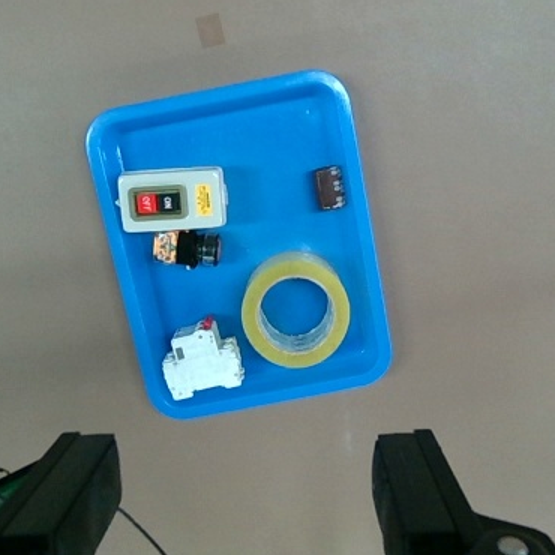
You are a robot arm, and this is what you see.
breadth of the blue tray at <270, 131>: 263 millimetres
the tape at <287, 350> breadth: 108 millimetres
